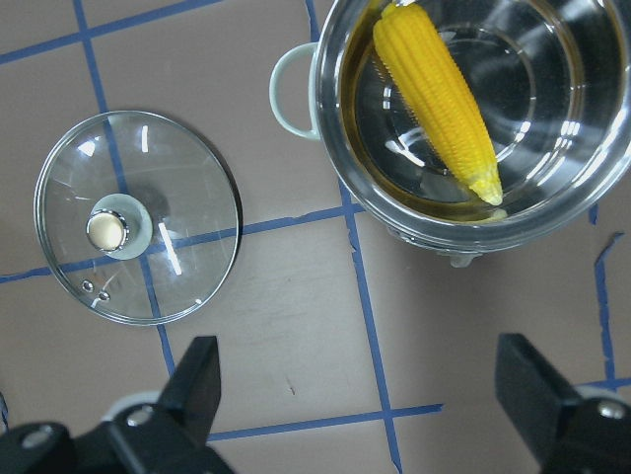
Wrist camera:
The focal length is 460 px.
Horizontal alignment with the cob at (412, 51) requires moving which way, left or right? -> right
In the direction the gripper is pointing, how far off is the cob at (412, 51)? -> 23.3 cm
